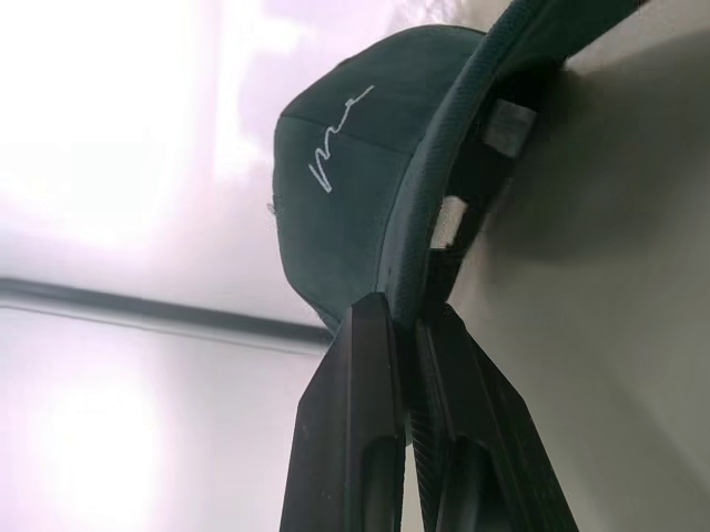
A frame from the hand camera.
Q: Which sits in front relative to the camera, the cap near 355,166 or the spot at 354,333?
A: The spot at 354,333 is nearer.
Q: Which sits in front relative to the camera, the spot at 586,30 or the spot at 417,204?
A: The spot at 417,204 is nearer.
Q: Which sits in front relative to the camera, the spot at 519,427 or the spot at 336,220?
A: The spot at 519,427 is nearer.
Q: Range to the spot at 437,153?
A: I'd say 86 mm.
